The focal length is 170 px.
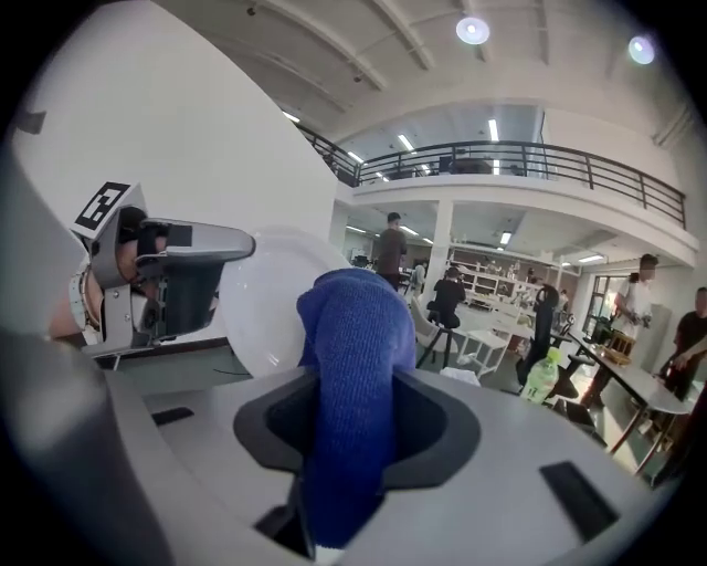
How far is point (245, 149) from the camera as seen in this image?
1.099 metres

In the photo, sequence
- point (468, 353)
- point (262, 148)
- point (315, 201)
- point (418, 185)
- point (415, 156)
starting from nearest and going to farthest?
point (262, 148) → point (315, 201) → point (468, 353) → point (418, 185) → point (415, 156)

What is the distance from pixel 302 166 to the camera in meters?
1.566

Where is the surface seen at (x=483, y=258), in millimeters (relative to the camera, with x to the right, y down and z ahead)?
(4572, -917, 5178)

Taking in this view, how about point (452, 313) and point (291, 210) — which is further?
point (452, 313)

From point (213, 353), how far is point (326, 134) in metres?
7.003

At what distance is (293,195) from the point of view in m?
1.600

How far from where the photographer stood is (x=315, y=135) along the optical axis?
2864 mm

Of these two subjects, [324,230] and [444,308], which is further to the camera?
[444,308]

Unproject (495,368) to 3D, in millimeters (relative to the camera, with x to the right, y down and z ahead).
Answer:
(1674, 1035, 1544)

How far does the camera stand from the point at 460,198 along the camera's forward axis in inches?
95.42

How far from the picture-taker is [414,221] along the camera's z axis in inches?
200.91

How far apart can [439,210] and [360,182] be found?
8.697ft

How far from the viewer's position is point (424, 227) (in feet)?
17.545

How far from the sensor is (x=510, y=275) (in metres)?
2.103

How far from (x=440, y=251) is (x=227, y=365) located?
3.304 metres

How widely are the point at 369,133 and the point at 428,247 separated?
5.122 m
